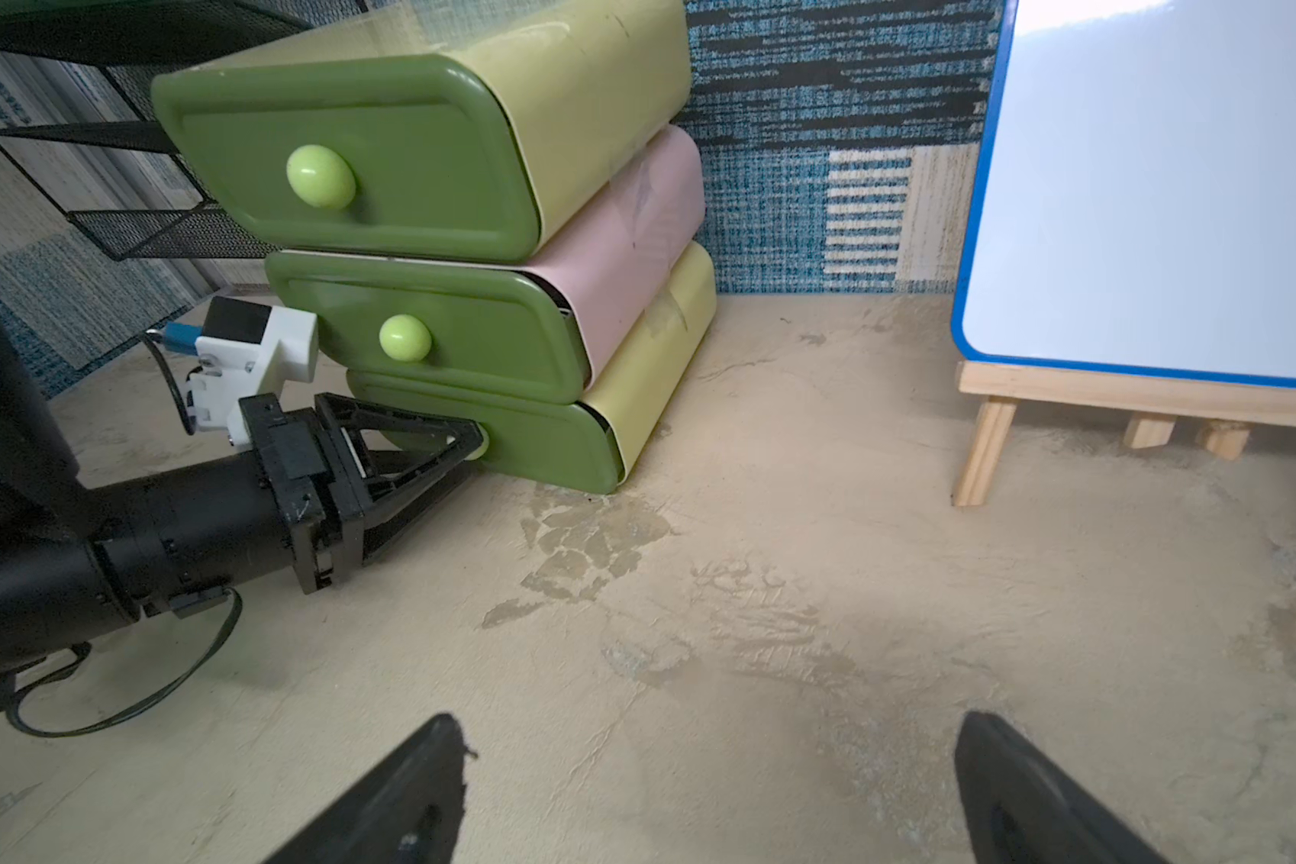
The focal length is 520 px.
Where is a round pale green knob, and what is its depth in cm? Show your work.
Pixel: (322, 179)
Endpoints: (300, 198), (341, 157)
Apparent size = sqrt((341 - 300)**2 + (198 - 157)**2) = 58 px
Physical size ~ 2.5 cm
Depth = focal length * physical size / apparent size = 520 * 2.5 / 58 = 22.4 cm
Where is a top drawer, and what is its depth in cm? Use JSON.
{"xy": [459, 128], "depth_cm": 20.4}
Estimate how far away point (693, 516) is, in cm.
32.7
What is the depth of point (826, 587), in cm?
28.4
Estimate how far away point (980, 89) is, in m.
0.404
